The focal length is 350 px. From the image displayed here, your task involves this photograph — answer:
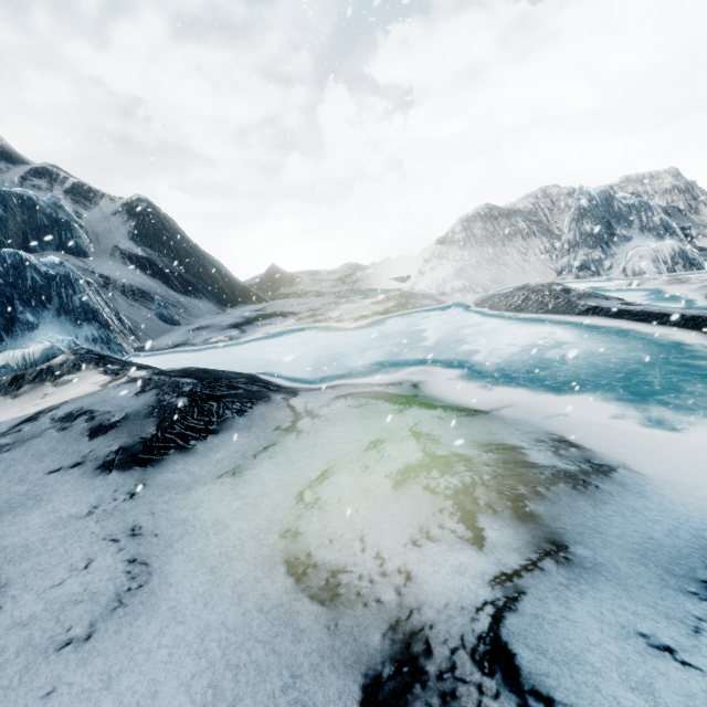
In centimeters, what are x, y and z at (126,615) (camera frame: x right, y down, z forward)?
(-185, 213, 288)

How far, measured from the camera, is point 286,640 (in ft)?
8.07

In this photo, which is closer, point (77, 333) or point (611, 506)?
point (611, 506)

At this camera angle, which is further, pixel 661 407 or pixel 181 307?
pixel 181 307

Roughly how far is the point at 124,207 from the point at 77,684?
35450 mm

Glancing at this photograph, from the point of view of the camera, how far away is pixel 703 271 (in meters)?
15.7

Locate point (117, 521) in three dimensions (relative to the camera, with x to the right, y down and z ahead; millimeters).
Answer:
(-2705, 1932, 4055)

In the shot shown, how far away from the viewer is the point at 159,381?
7570 mm

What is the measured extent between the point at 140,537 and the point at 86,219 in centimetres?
3329

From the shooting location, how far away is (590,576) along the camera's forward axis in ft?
8.28

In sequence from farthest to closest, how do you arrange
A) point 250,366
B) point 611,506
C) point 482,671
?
point 250,366, point 611,506, point 482,671

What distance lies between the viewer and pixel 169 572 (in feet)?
10.6

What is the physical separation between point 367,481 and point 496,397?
3574 mm

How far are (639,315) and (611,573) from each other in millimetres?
9627

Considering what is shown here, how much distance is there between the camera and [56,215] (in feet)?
78.4

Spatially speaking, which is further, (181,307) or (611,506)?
(181,307)

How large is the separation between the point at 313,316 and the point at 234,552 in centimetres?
1582

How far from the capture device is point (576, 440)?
15.1 ft

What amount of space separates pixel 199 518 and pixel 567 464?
4.18 m

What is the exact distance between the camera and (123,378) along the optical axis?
8492 millimetres

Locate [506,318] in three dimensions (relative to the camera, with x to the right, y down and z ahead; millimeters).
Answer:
(5562, -1265, 12852)

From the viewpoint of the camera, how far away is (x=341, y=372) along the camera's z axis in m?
9.88

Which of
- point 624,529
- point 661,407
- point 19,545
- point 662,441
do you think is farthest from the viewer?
point 661,407
